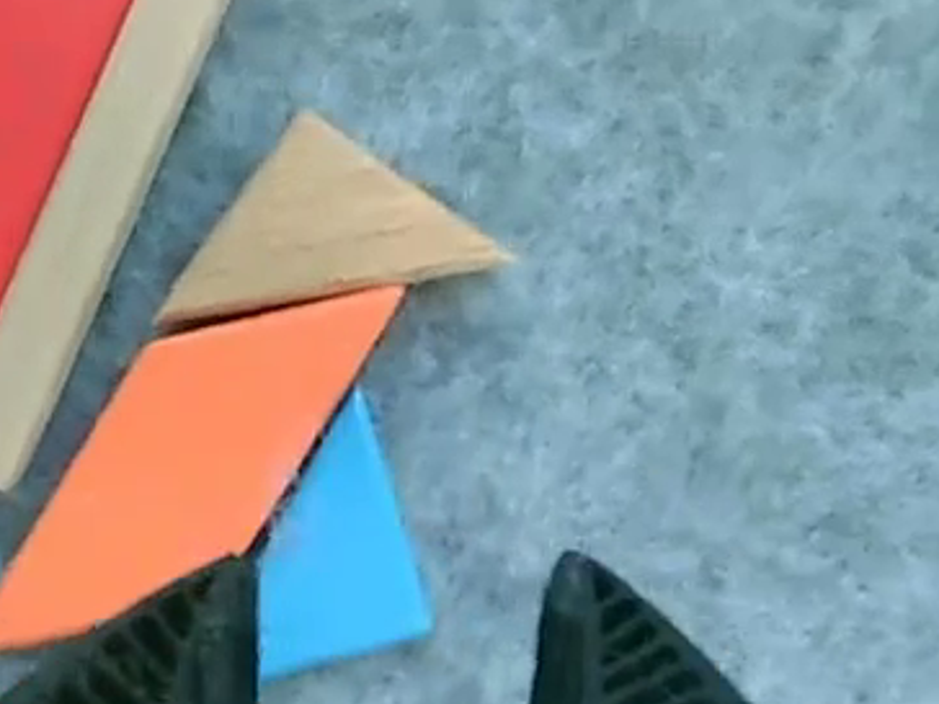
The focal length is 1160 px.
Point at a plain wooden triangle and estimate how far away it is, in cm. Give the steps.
Location: (316, 228)
Endpoints: (299, 115), (334, 295)
Size in pixels = √((334 − 299)² + (295 − 115)²) = 183 px
True size ≈ 2.3 cm
Distance = focal length × true size / size in pixels = 1160 × 2.3 / 183 = 14.6 cm
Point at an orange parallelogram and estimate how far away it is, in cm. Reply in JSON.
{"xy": [176, 462], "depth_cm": 14.8}
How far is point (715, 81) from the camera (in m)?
0.157
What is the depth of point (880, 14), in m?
0.157
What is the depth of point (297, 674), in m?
0.161
